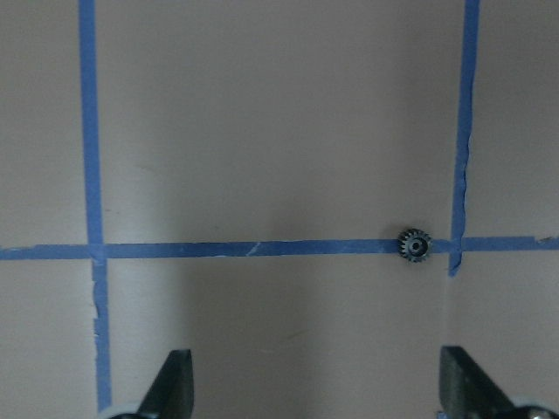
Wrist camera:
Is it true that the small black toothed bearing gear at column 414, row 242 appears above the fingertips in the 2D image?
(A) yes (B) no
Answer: A
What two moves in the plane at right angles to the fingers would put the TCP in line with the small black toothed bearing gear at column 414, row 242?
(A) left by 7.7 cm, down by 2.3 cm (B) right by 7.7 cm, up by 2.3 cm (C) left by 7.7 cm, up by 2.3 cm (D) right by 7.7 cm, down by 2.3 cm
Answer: B
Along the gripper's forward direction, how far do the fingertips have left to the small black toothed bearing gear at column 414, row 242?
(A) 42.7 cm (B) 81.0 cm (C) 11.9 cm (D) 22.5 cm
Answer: C
